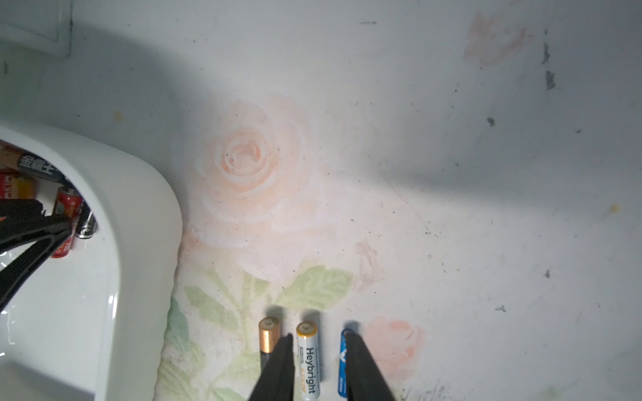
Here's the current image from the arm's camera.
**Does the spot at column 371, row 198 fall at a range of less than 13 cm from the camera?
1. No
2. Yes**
1.

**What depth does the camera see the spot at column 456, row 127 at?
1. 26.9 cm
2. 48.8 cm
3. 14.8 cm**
3.

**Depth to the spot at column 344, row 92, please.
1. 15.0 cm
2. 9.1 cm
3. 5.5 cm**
1.

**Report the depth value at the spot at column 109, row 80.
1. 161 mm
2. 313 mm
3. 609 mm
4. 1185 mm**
1.

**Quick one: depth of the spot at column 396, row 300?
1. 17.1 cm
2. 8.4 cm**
1.

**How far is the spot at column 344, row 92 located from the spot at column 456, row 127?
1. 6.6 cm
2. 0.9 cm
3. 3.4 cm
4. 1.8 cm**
1.

